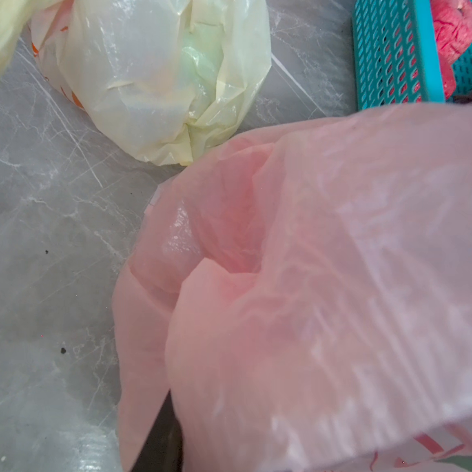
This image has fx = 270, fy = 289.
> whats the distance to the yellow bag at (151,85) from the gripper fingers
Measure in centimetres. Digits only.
16.2
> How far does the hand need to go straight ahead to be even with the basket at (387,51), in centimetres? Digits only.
22.4
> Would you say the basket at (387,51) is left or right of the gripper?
right
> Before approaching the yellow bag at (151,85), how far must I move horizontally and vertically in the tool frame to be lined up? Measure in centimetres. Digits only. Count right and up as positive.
(-3.7, 9.2)
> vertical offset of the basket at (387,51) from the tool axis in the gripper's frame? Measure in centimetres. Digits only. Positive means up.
11.9
